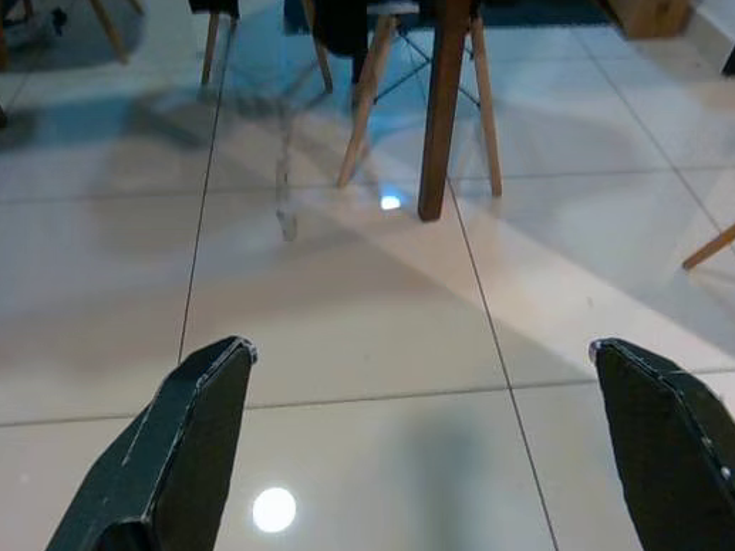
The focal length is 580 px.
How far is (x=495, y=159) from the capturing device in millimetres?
1210

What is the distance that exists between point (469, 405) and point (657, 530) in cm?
86.7

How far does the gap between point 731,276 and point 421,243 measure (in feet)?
1.958

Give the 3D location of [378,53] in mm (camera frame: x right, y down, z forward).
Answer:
(21, -428, 1119)

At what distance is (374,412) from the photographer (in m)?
0.918

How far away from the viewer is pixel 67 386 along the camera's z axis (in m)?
0.947

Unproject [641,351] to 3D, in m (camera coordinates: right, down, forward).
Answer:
(0.049, 0.013, 0.101)

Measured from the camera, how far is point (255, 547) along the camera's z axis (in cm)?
79.6

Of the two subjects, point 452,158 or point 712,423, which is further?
point 452,158

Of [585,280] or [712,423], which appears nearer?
[712,423]

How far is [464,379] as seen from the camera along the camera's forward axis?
0.954m

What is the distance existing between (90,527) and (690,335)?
3.637 feet

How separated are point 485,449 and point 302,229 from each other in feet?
1.880

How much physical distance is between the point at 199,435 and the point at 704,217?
134.0 cm

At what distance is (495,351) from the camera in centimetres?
98.9

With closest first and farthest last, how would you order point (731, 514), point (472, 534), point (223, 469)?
point (731, 514), point (223, 469), point (472, 534)

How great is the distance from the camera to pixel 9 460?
86.9cm

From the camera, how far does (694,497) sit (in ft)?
0.241

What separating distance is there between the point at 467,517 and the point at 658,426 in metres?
0.808

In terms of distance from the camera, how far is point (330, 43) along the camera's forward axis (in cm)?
103.3

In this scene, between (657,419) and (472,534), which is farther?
(472,534)

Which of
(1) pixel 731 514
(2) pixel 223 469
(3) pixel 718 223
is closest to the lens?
(1) pixel 731 514

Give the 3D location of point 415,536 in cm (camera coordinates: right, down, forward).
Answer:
(6.7, 36.7, 80.3)
